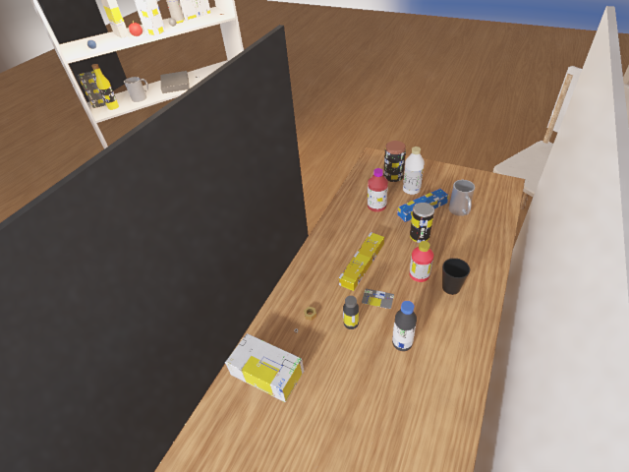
Q: Does the box at (265,367) appear closer to the camera than the cup at (455,270) in this picture? True or false?
A: True
Q: Does the spot at pixel (378,246) appear closer to the camera than the jar at (394,160) in this picture? True or false?
A: True
Q: Does the mug at (461,199) appear closer to the camera than the spot at pixel (354,313) in this picture? True or false?
A: False
